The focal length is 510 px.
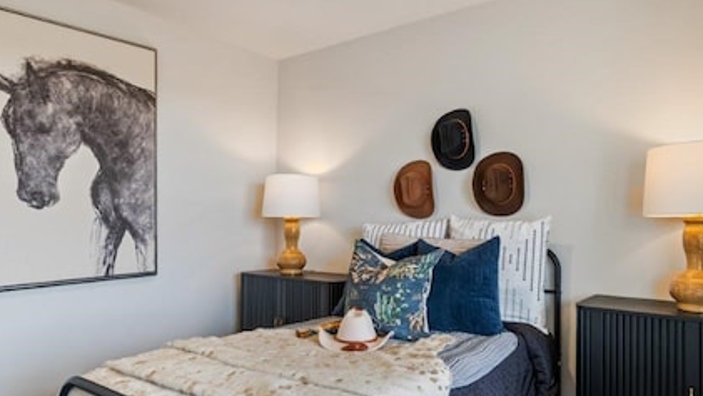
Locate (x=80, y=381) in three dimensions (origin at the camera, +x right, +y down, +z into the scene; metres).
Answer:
(-0.91, 0.62, 1.73)

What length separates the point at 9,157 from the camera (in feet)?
8.96

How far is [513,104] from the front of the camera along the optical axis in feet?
9.66

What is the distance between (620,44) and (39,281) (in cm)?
333

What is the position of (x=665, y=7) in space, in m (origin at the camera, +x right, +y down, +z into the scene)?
(1.55, -0.94, 2.48)

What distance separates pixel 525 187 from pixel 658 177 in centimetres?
80

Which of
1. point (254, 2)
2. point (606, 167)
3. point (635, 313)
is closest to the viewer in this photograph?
point (635, 313)

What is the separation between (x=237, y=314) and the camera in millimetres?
3899

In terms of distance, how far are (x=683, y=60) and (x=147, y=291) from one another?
3320 mm

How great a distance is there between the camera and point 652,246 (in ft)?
8.05

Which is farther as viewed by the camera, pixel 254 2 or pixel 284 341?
pixel 254 2

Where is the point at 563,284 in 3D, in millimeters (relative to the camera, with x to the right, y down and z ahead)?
(1157, 474, 2701)

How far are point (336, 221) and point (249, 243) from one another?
0.73m

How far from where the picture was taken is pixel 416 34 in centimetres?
338

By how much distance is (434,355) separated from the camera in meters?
1.93

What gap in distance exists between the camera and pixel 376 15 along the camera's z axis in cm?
330

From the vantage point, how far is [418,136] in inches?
132

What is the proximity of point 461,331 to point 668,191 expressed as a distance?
3.54 feet

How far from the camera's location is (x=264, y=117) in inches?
162

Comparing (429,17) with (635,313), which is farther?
(429,17)

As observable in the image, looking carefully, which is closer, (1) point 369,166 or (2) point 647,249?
(2) point 647,249

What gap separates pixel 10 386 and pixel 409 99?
282 cm

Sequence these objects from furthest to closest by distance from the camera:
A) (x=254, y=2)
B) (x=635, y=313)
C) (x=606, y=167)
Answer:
(x=254, y=2) > (x=606, y=167) > (x=635, y=313)
